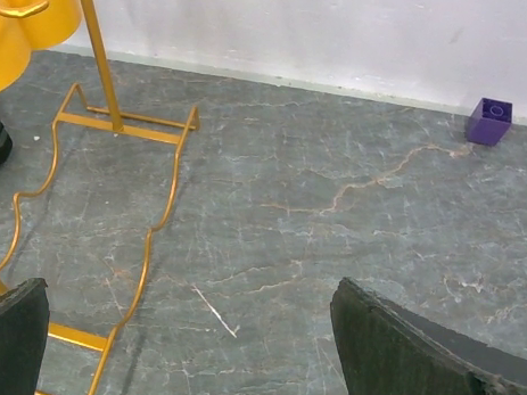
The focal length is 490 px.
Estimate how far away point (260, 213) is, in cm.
53.5
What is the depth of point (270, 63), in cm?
63.5
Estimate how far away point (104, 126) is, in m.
0.59
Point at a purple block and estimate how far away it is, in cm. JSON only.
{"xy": [490, 122], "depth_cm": 53.5}
